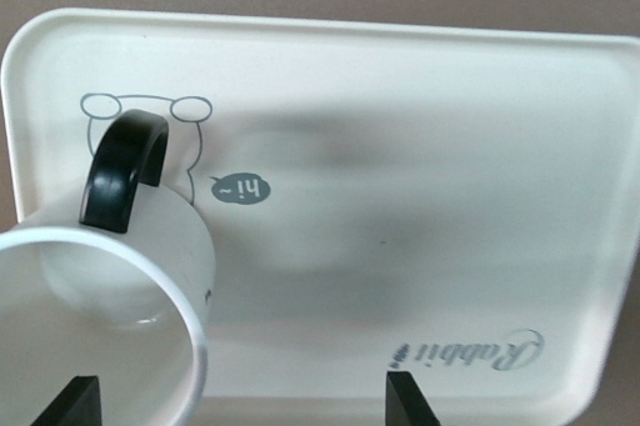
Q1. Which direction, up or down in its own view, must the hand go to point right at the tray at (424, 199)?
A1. up

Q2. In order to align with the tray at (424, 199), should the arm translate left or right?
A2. right

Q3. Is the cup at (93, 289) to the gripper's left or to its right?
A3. left

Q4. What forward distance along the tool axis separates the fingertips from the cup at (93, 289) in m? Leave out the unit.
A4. 0.083

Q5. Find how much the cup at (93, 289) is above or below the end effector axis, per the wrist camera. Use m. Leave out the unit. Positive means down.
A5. -0.010

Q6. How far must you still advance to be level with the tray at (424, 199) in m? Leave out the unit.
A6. 0.081

